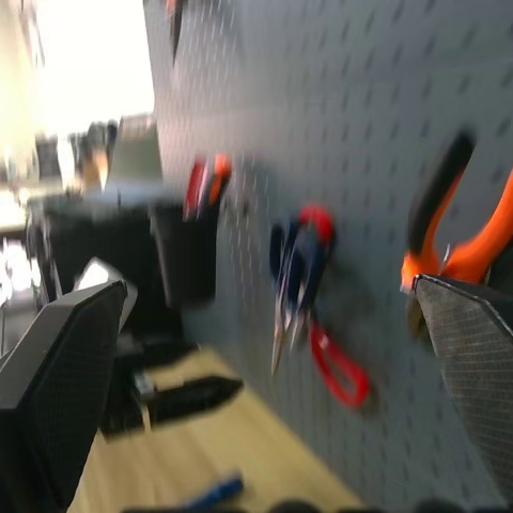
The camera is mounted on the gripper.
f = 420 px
Q1. At what distance from the camera does the pliers located at (468, 261) appear? Use a full sentence.
A1. The picture puts the pliers located at (468, 261) at a depth of 22.3 centimeters.

Q2. Compute the norm of the vector from the pliers located at (468, 261) to the pegboard located at (333, 100). Use a full sentence.
A2. Going straight from the pliers located at (468, 261) to the pegboard located at (333, 100) covers 16.2 centimeters.

Q3. What's the depth of the pegboard located at (333, 100) in this frame? Use a full sentence.
A3. In this image, the depth of the pegboard located at (333, 100) is roughly 31.8 centimeters.

Q4. How far away from the viewer does the red handle located at (352, 392) sit? Use a full sentence.
A4. Along the camera's viewing axis, the red handle located at (352, 392) is 36.1 centimeters out.

